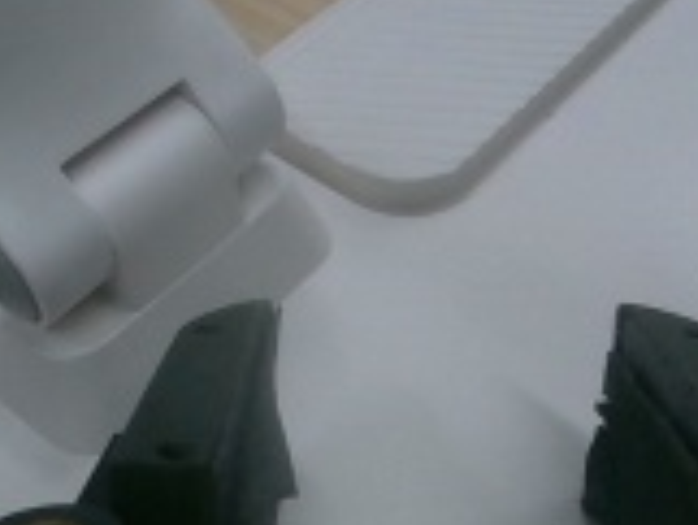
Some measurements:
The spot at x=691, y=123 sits 0.148 m from the camera.
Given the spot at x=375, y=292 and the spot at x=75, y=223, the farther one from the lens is the spot at x=375, y=292.
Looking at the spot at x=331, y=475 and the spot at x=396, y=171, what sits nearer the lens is the spot at x=331, y=475.
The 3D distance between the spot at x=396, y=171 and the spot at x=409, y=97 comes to 0.017 m.
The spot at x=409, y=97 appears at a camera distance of 0.148 m.
